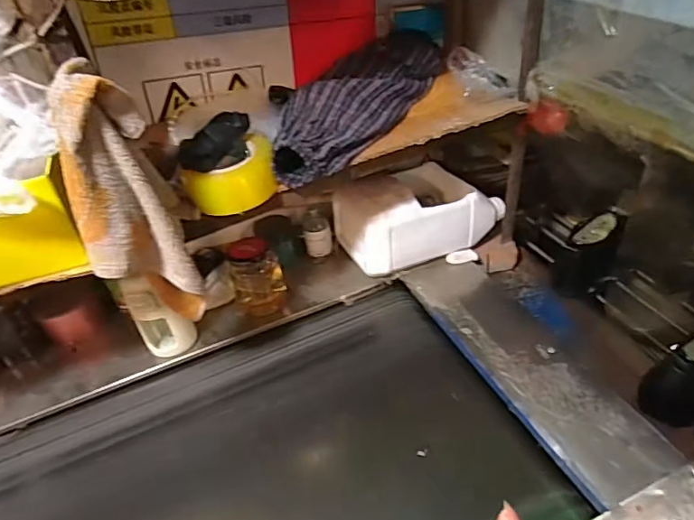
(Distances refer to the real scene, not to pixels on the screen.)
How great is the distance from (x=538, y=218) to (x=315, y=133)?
708mm

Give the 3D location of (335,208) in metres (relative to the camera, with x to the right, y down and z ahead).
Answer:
(-0.020, -0.099, 0.971)

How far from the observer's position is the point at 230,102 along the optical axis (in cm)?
84.9

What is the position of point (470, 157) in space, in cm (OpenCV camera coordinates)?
(25.7, -21.3, 104.8)

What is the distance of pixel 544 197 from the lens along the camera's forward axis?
1174 millimetres

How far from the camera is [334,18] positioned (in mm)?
843

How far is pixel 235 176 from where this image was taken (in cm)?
65.5

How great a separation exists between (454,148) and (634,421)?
2.026 feet

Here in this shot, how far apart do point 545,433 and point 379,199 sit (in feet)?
1.49

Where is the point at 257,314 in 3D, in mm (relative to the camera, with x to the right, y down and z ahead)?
(-151, 94, 884)

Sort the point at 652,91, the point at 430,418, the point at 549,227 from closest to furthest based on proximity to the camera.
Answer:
the point at 652,91 < the point at 430,418 < the point at 549,227

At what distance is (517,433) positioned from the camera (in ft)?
2.18

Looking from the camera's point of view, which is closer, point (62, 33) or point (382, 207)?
point (62, 33)

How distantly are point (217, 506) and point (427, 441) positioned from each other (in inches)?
11.45

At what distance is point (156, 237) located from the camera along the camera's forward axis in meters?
0.57

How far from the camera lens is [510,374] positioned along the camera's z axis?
717 mm

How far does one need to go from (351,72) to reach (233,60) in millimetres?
189

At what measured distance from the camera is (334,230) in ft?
3.26

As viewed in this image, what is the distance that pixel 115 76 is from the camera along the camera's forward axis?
76.5 centimetres

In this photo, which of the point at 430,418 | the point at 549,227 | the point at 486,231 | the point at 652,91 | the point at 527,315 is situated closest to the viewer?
the point at 652,91

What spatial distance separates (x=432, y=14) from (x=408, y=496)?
77.2 cm

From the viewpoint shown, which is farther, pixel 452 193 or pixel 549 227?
pixel 549 227

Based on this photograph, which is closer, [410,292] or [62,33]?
[62,33]
